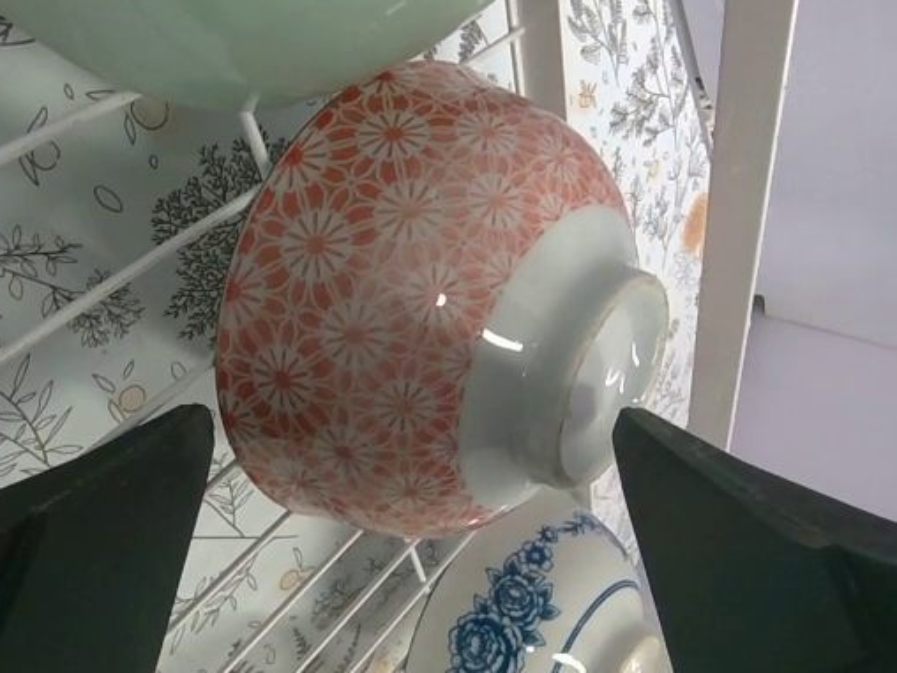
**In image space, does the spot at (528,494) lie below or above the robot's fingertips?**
The spot at (528,494) appears below the robot's fingertips in the photo.

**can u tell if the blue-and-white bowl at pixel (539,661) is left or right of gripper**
That's right.

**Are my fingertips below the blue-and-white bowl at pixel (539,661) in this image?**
No.

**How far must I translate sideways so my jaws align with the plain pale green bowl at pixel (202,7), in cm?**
My estimate is 2.4 centimetres to the left.

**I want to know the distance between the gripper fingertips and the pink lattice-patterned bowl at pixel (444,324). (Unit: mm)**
I estimate 36 millimetres.

